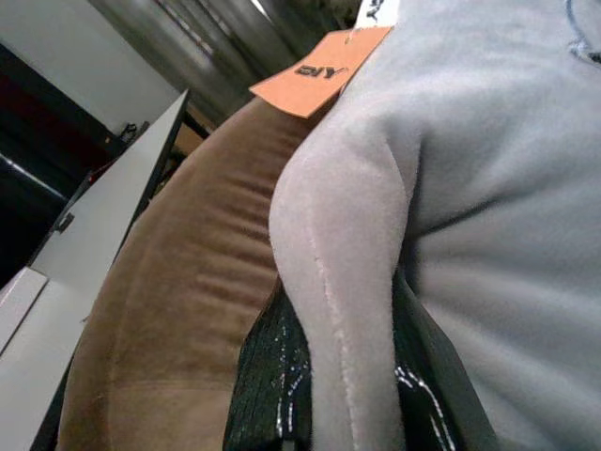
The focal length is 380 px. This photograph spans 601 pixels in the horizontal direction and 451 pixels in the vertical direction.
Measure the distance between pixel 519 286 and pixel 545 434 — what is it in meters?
0.030

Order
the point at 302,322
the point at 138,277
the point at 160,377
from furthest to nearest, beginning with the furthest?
the point at 138,277
the point at 160,377
the point at 302,322

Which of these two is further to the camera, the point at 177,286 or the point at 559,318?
the point at 177,286

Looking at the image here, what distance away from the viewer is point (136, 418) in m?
0.398

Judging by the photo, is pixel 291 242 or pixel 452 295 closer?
pixel 291 242

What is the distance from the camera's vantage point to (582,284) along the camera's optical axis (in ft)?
0.273

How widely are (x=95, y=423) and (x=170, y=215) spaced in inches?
10.95

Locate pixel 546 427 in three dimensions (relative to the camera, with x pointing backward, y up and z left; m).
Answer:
(-0.077, -0.041, -0.048)

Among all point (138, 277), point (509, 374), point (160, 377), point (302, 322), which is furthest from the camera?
point (138, 277)

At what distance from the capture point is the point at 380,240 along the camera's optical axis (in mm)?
68

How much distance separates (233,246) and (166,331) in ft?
0.456

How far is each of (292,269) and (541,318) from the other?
0.057 meters

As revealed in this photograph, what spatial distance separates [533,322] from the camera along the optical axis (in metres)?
0.083

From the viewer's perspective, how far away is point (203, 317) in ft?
1.564

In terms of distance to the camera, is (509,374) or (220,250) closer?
(509,374)

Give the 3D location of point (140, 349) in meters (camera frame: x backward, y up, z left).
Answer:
(-0.452, -0.147, 0.192)

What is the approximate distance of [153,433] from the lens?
0.383 m

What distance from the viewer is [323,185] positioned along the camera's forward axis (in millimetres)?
73

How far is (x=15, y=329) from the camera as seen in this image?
837 millimetres

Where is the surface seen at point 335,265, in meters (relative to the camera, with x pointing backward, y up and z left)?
(-0.064, -0.007, -0.005)

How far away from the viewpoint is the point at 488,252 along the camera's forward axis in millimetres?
93

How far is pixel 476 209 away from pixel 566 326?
0.033 m

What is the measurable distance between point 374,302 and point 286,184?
3.0cm
